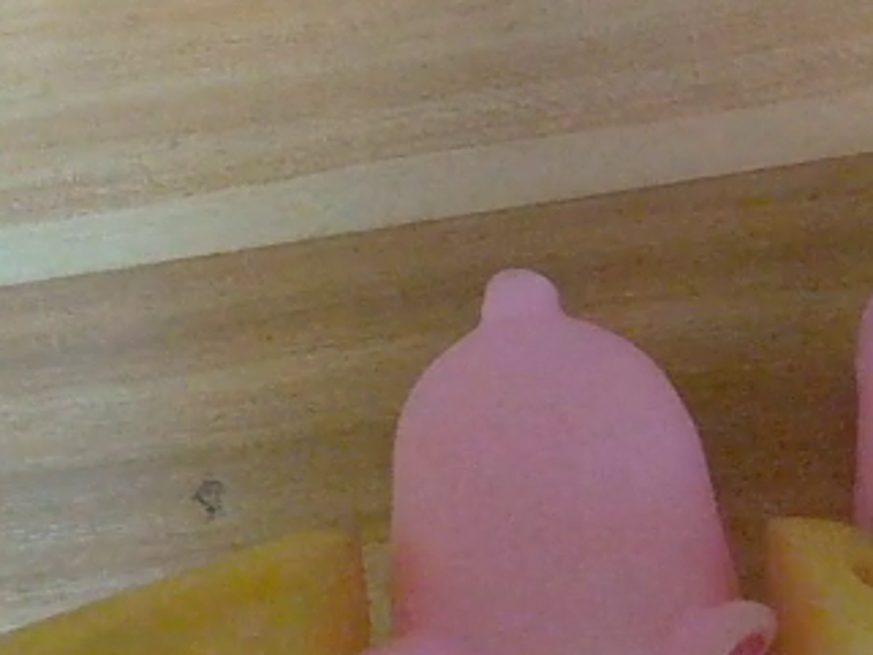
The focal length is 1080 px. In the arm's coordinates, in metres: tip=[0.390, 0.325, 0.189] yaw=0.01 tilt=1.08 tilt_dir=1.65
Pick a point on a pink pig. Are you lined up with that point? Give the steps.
Pink pig: at (558, 531)
Going straight down, the gripper lands at: (558, 584)
Error right in the image ~ 0.001 m
Error up in the image ~ 0.001 m
Image right, in the arm's axes = (cos(yaw), sin(yaw)) = (cos(0.01), sin(0.01)) = (1.000, 0.010)
Image up, in the arm's axes = (-sin(yaw), cos(yaw)) = (-0.010, 1.000)
Move = error right * image right + error up * image up = 0.001 * (1.000, 0.010) + 0.001 * (-0.010, 1.000) = (0.001, 0.001) m
Goal = tip + move = (0.390, 0.325) + (0.001, 0.001) = (0.391, 0.326) m
Distance to move = sqrt(0.001**2 + 0.001**2) = 0.001 m
Lined up (within 0.02 m)? 0.001 < 0.02, so yes
